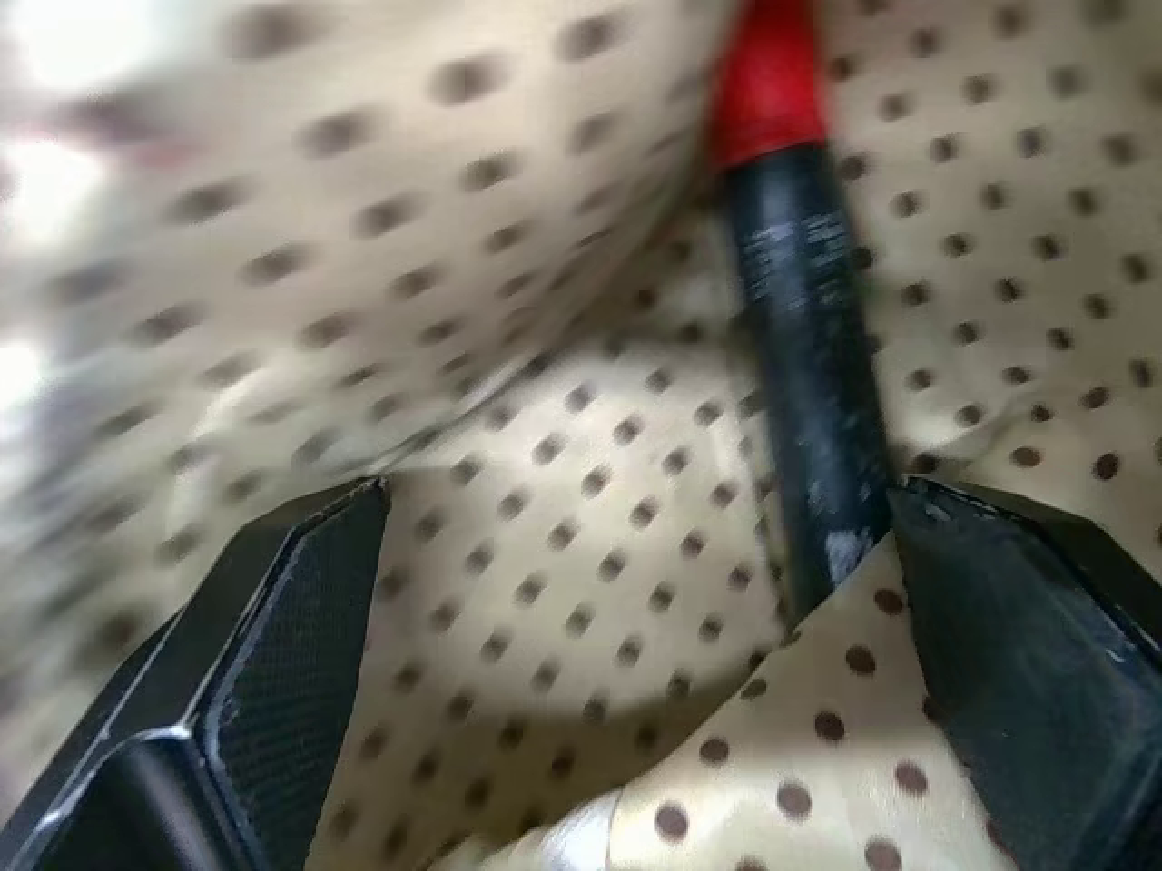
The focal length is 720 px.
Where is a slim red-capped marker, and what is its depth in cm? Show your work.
Location: (810, 363)
Endpoints: (745, 313), (860, 294)
Size in pixels = √((860 − 745)² + (313 − 294)²) = 117 px
Physical size ≈ 1.5 cm
Depth = focal length × physical size ÷ size in pixels = 720 × 1.5 ÷ 117 = 9.2 cm
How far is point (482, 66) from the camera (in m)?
0.063
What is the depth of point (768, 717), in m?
0.089
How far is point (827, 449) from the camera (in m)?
0.101
